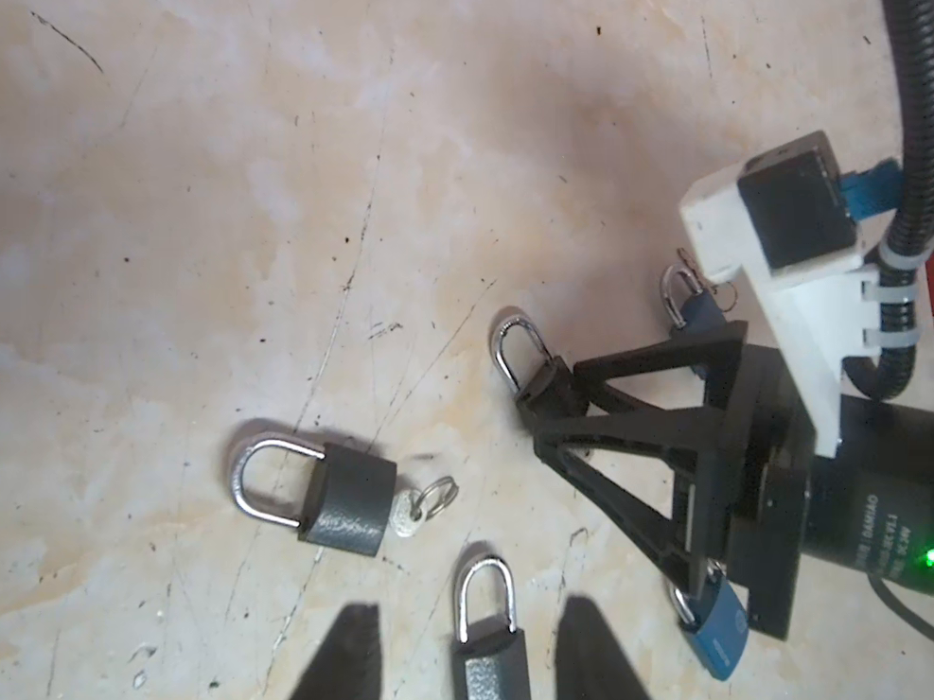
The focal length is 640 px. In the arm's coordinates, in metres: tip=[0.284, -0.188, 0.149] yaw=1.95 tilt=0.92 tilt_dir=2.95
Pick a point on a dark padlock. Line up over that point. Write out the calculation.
Dark padlock: at (492, 682)
Spot straight below the gripper: (203, 550)
Offset right in the image ≈ 0.111 m
Offset up in the image ≈ -0.052 m
Image right, in the arm's axes = (cos(yaw), sin(yaw)) = (cos(1.95), sin(1.95)) = (-0.370, 0.929)
Image up, in the arm's axes = (-sin(yaw), cos(yaw)) = (-0.929, -0.370)
Move = offset right · image right + offset up · image up = 0.111 · (-0.370, 0.929) + (-0.052) · (-0.929, -0.370) = (0.007, 0.122) m
New position = tip + move = (0.284, -0.188) + (0.007, 0.122) = (0.291, -0.066) m
Length of the move = √(0.007² + 0.122²) = 0.122 m
Lined up already (within 0.02 m)? 0.122 ≥ 0.02, so no
